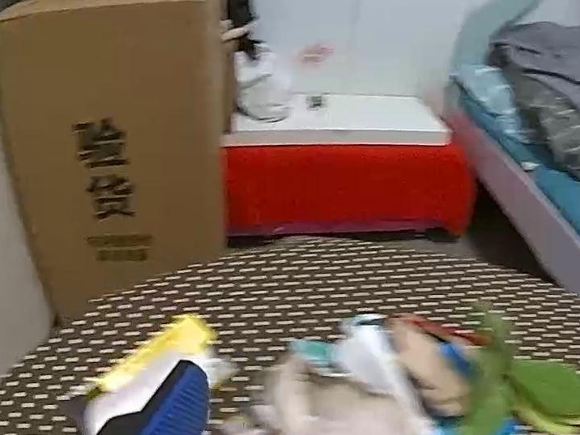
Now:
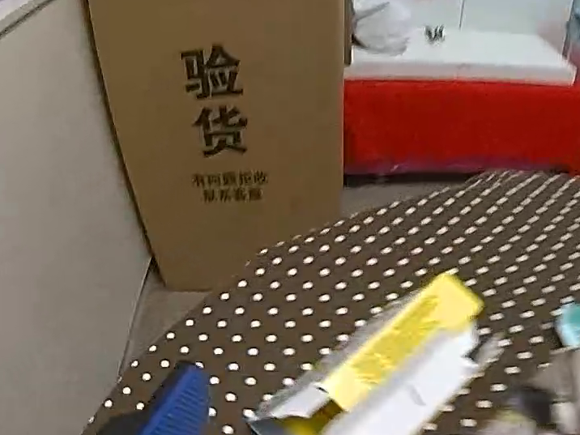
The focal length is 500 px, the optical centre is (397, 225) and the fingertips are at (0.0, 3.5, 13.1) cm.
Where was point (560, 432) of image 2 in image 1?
[265, 427]
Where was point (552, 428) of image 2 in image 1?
[261, 425]
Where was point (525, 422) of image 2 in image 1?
[247, 420]
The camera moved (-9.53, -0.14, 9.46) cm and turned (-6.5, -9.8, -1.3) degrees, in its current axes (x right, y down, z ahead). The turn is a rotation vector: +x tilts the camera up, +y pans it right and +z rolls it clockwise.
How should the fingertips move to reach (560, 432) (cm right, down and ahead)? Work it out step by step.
In image 1: (265, 427)
Lens distortion: too large to triangulate
Depth ≈ 17.0 cm
Right of the camera ≈ 6.1 cm
Down from the camera ≈ 7.8 cm
Offset = (right, down, depth) - fingertips = (6.1, 7.8, 17.0) - (0.0, 3.5, 13.1) = (6.1, 4.3, 3.9) cm
Between the fingers? no
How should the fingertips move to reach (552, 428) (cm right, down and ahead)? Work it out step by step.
In image 1: (261, 425)
Lens distortion: too large to triangulate
Depth ≈ 17.4 cm
Right of the camera ≈ 6.0 cm
Down from the camera ≈ 7.8 cm
Offset = (right, down, depth) - fingertips = (6.0, 7.8, 17.4) - (0.0, 3.5, 13.1) = (6.0, 4.3, 4.3) cm
Between the fingers? no
